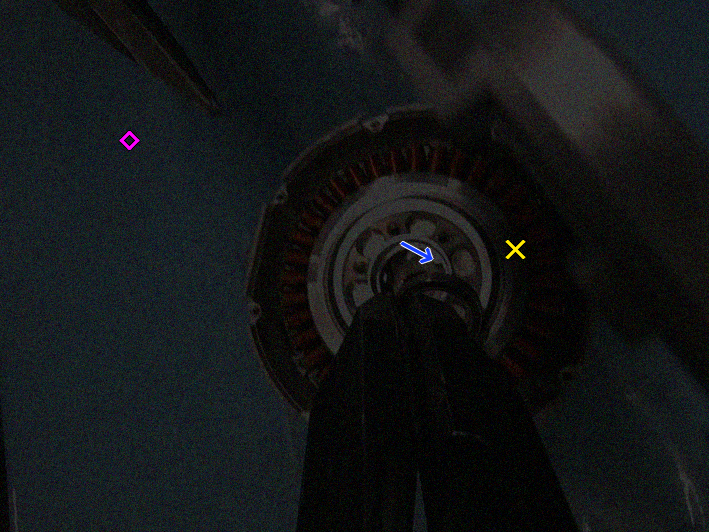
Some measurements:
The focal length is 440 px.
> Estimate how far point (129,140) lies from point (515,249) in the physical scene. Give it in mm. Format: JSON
{"answer_mm": 158}
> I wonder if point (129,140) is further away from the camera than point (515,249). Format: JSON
{"answer": true}
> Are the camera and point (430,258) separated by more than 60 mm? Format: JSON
{"answer": true}
